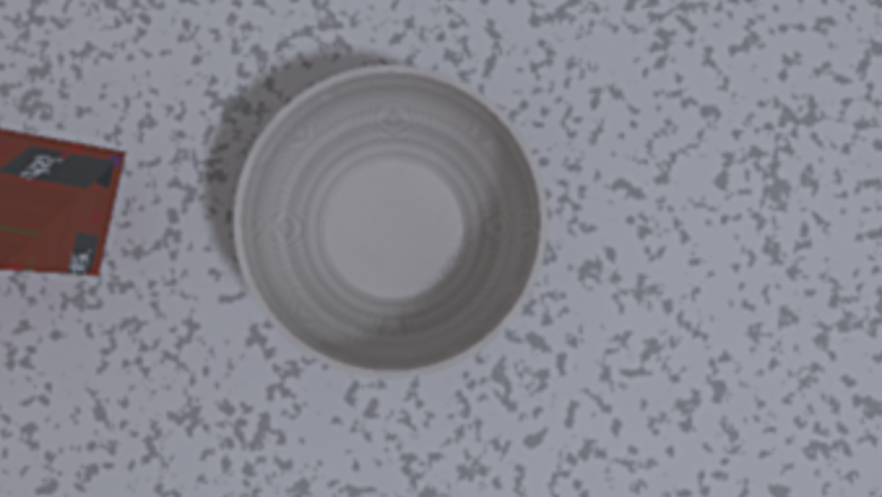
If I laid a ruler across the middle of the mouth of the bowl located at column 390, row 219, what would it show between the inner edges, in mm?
85
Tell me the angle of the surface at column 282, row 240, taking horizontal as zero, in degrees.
57
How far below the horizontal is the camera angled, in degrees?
87
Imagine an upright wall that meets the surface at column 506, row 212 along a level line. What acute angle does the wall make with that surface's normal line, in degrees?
58
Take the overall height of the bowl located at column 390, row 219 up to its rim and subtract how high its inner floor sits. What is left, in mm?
40
